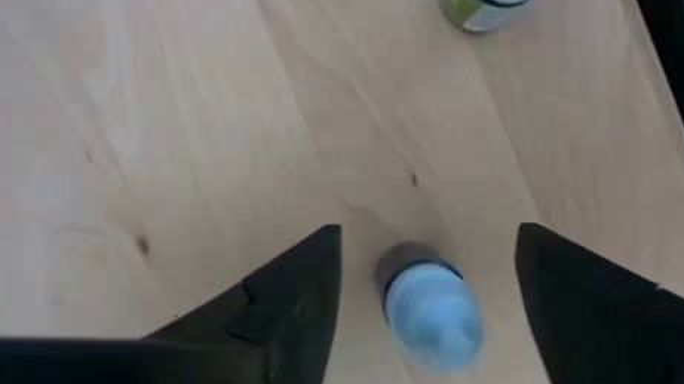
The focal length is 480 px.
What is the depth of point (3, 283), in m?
0.121
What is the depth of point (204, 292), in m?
0.126
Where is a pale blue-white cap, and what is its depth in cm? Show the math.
Location: (431, 315)
Opposite edges: (396, 277), (475, 356)
Apparent span = √((475 − 396)² + (356 − 277)²) = 112 px
Physical span ≈ 2.3 cm
Distance = focal length × physical span ÷ apparent span = 480 × 2.3 ÷ 112 = 9.9 cm
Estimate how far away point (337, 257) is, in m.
0.094
